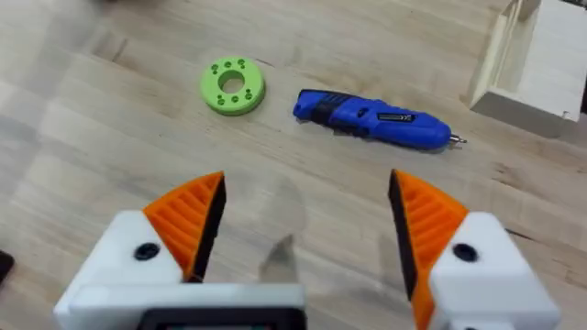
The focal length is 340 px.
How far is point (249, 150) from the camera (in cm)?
45.9
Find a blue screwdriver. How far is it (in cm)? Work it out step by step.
Location: (363, 117)
Edge pixels: (296, 102), (460, 137)
Span in the image = √((460 − 296)² + (137 − 102)²) = 168 px
True span ≈ 22.5 cm
Distance = focal length × true span / span in the image = 340 × 22.5 / 168 = 45.5 cm
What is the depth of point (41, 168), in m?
0.455
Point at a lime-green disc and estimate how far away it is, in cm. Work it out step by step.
Location: (229, 68)
Edge pixels: (200, 86), (264, 86)
Span in the image = 264 − 200 = 64 px
True span ≈ 9.0 cm
Distance = focal length × true span / span in the image = 340 × 9.0 / 64 = 47.8 cm
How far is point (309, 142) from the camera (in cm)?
46.2
